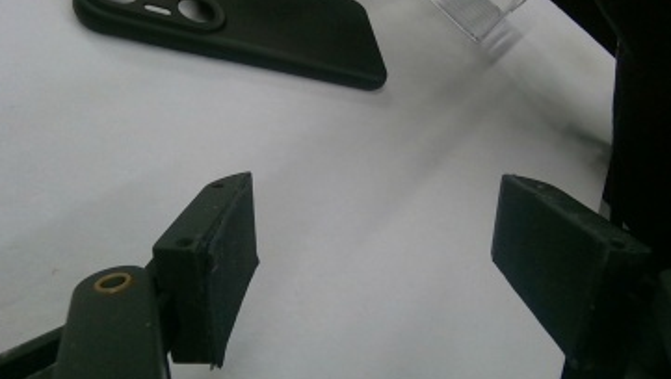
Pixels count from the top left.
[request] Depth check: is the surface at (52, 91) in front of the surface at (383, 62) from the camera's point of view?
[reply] Yes.
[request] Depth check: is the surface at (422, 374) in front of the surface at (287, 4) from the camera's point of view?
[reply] Yes.
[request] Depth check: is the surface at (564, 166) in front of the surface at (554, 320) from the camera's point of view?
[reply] No.
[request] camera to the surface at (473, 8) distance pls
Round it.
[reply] Roughly 36 cm.
